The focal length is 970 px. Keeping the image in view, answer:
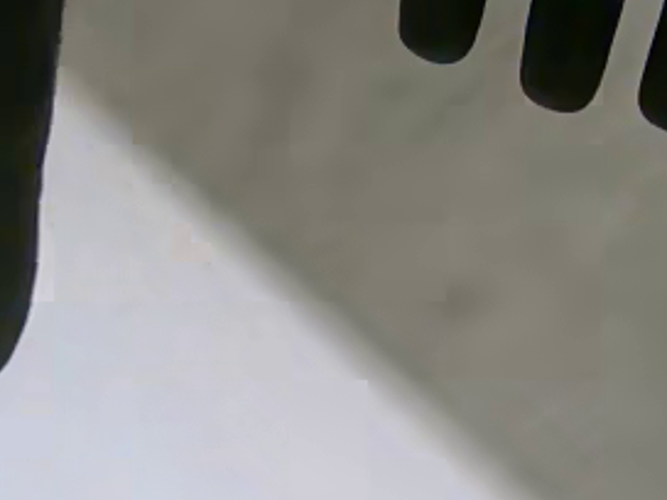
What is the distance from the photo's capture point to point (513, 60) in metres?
0.570

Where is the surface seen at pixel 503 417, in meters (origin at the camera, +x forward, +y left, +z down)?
(0.592, -0.107, 0.105)

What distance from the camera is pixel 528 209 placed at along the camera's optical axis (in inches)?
22.61

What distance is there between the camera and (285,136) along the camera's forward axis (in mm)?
643

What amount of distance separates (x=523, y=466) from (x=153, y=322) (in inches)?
9.59

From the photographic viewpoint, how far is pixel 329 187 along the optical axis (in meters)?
0.632

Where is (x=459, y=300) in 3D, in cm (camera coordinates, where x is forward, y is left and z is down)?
(59.8, -7.9, 3.2)

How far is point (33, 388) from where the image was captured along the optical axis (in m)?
0.435

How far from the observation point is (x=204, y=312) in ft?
1.825

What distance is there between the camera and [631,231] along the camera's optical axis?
0.547 metres

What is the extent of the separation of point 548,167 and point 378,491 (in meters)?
0.212

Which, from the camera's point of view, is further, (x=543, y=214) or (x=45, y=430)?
(x=543, y=214)

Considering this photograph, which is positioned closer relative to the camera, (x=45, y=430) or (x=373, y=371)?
(x=45, y=430)

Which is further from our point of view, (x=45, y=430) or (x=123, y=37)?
(x=123, y=37)

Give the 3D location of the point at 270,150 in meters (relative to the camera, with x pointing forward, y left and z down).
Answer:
(0.649, 0.039, -0.064)

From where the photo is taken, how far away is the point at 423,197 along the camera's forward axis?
0.603 m

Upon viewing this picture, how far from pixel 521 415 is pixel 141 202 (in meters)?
0.267

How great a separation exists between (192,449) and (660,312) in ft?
0.903

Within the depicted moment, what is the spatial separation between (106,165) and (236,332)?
14.4 centimetres

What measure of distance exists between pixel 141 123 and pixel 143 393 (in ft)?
0.894

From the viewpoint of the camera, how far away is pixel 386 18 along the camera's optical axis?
603 millimetres
